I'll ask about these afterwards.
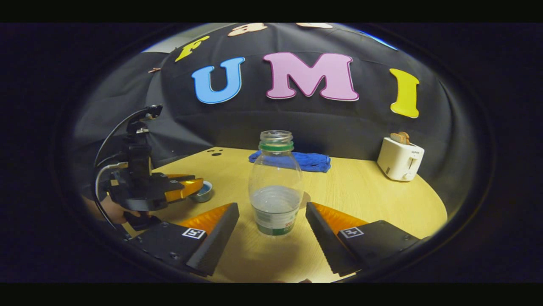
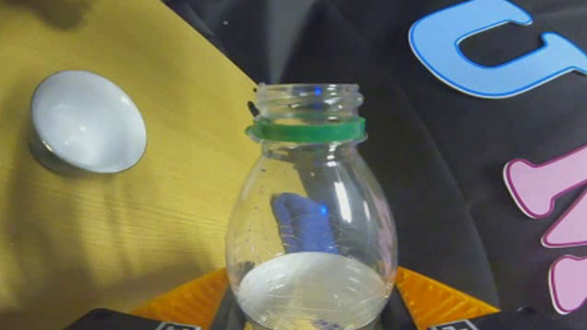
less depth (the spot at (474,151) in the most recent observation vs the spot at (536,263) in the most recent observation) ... the spot at (536,263) in the most recent observation
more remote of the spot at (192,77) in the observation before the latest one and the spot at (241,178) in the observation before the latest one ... the spot at (192,77) in the observation before the latest one
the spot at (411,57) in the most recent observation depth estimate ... 0.467 m
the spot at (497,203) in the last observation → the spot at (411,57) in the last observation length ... 0.324 m
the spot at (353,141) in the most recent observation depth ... 0.089 m
